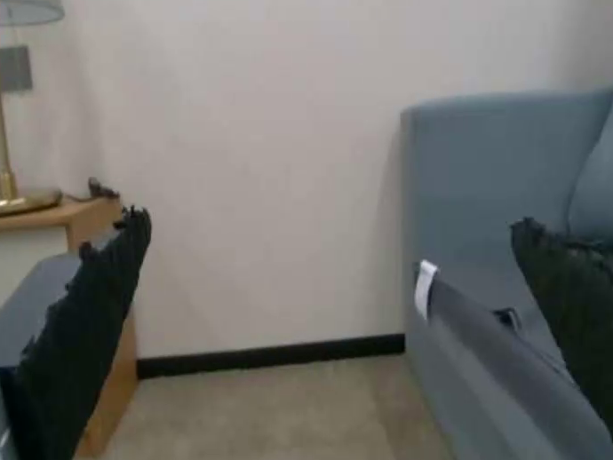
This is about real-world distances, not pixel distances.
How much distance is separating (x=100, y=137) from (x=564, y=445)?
1213 millimetres

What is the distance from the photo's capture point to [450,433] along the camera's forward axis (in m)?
0.899

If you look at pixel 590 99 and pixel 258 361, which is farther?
pixel 258 361

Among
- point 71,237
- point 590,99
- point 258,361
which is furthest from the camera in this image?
point 258,361

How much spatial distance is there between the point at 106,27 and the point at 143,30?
0.105m

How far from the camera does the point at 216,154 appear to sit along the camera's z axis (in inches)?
49.33

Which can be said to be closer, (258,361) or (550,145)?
(550,145)

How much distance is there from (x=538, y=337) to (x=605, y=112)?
752 mm

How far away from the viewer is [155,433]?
3.471 feet

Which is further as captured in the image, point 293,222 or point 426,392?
point 293,222

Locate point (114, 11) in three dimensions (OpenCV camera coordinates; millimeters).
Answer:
(-542, -462, 1188)

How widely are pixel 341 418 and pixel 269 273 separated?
15.40 inches

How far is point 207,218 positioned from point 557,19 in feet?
3.626

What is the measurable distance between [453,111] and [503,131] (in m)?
0.133

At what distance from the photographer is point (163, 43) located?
1.208 meters

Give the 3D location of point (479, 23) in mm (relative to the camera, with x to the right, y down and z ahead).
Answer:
(495, -446, 1249)

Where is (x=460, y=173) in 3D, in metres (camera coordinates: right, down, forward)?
(0.403, -0.111, 1.144)

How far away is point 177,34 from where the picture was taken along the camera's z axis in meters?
1.207

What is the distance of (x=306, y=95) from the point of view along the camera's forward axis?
1.248 m

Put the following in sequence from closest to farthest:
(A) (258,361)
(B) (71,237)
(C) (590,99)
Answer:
(B) (71,237)
(C) (590,99)
(A) (258,361)

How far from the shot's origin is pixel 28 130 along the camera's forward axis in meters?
1.213

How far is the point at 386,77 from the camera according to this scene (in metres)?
1.255

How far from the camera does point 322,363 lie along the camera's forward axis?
1.320 meters
